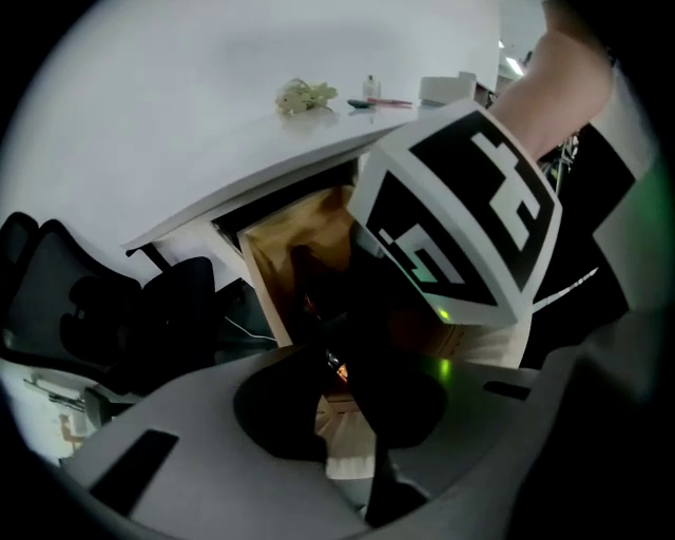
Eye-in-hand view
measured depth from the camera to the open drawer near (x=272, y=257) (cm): 29.0
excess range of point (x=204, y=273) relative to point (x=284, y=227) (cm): 29.9
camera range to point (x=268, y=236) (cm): 26.9
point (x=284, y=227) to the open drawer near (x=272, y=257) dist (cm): 6.2
